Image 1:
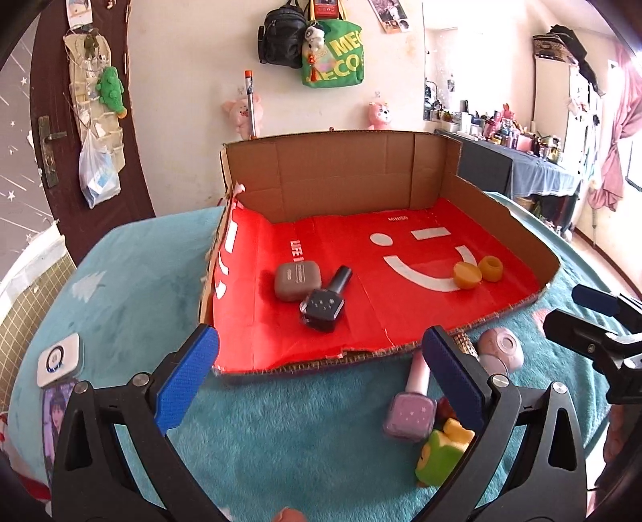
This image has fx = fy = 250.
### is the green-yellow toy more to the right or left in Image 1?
Right

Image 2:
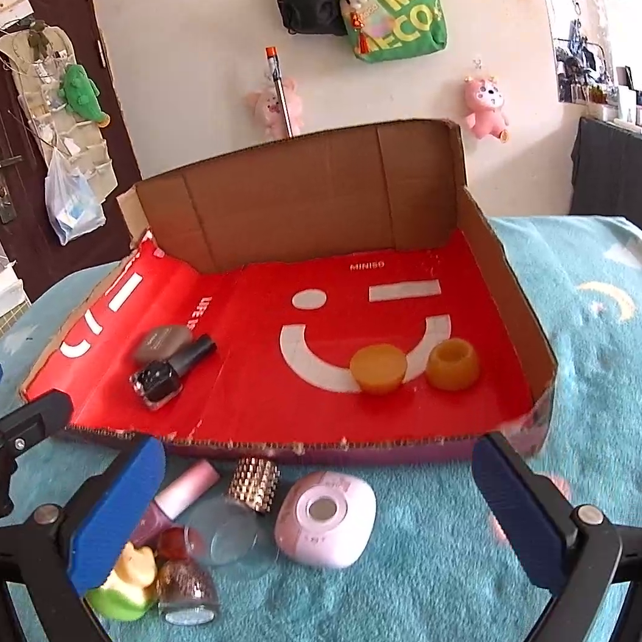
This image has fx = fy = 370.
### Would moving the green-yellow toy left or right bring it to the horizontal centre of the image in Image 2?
Right

